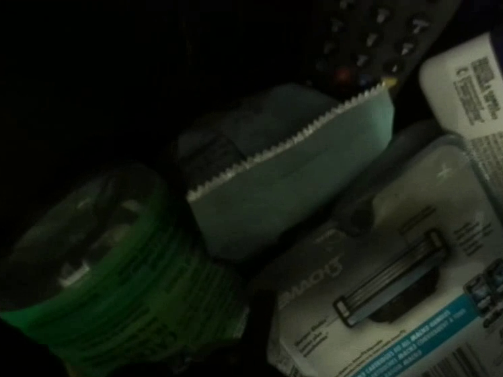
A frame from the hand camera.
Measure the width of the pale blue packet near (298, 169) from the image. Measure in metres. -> Close to 0.051 metres.
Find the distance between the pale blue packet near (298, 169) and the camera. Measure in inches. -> Around 6.7 inches.
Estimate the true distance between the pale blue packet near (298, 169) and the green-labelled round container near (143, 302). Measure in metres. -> That's roughly 0.067 metres.
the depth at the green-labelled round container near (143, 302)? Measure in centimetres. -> I'd estimate 15.2 centimetres.
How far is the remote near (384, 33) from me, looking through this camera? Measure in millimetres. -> Its depth is about 170 millimetres.
